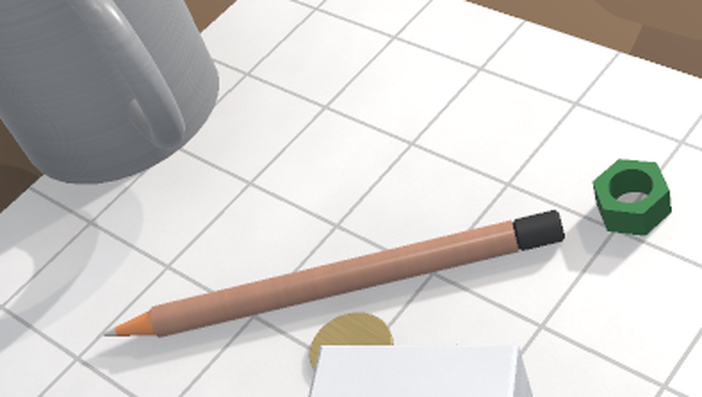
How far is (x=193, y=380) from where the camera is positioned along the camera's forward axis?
0.33 metres

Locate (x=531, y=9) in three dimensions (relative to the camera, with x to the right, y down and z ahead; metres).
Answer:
(0.063, -0.066, 0.399)

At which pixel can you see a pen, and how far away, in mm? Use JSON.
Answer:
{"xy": [346, 276], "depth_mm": 329}

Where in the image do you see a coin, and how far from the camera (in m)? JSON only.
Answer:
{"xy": [351, 333], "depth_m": 0.324}

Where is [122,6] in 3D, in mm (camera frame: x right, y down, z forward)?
(-68, -58, 357)

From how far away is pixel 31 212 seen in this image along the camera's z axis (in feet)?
1.29

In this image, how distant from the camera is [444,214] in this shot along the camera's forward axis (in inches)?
13.62

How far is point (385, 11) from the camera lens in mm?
416

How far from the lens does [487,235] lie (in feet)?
1.06

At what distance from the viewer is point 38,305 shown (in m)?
0.37

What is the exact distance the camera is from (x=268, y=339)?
33.3cm

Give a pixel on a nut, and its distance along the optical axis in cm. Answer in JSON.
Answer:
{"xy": [626, 182], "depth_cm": 32.9}

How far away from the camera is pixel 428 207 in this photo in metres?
0.35
